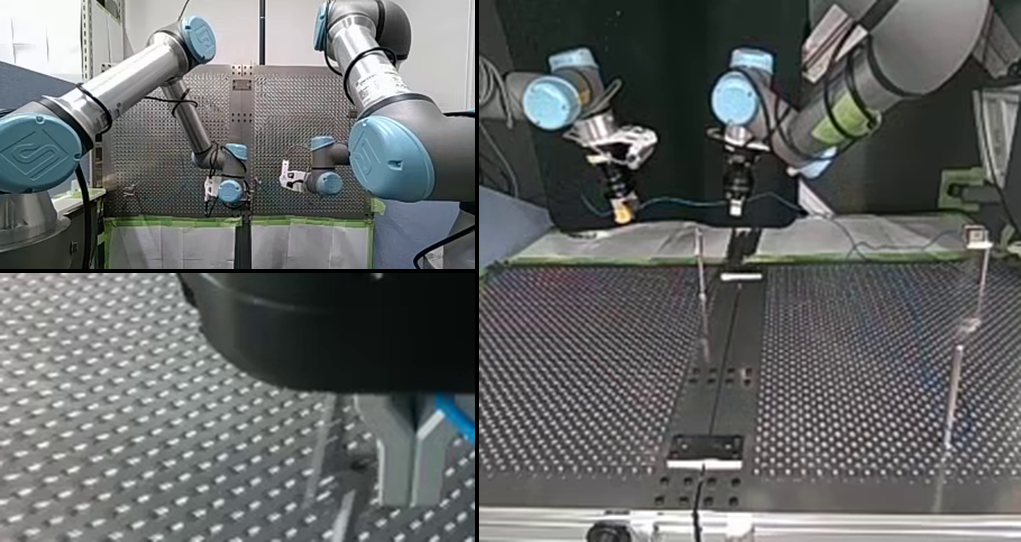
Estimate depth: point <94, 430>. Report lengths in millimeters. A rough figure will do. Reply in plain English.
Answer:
It's 471 millimetres away.
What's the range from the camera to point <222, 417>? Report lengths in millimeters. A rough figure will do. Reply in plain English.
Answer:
Close to 492 millimetres.
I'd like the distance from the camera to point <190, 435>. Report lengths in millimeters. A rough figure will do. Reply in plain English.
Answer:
Estimated at 475 millimetres.
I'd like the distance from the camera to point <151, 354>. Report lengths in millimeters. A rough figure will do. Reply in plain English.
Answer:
It's 547 millimetres away.
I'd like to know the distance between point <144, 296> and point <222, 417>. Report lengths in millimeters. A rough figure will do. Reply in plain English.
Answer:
Roughly 163 millimetres in a straight line.
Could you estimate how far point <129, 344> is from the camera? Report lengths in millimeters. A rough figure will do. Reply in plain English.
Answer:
552 millimetres, roughly.
